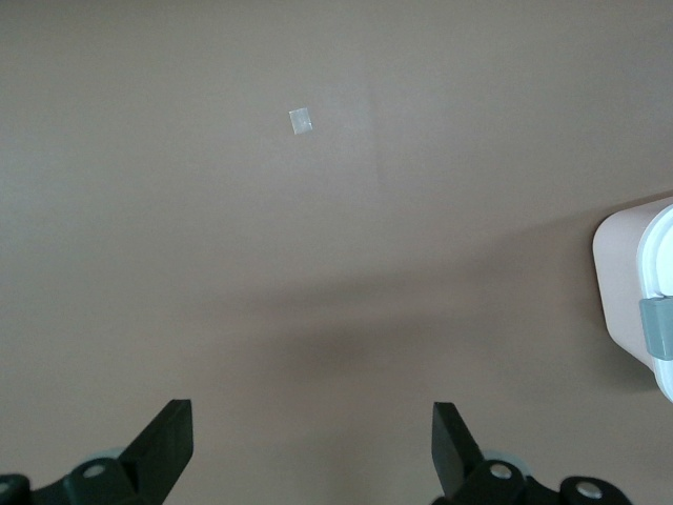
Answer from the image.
depth of pixel column 382, row 425
I need it in cm. Leave out the unit.

59.9

Please report the distance between the lens and pixel column 621, row 200. I need it in cm. Leave out the unit.

52.3

please estimate depth for pixel column 261, row 379
I need it in cm. Leave out the unit.

59.1

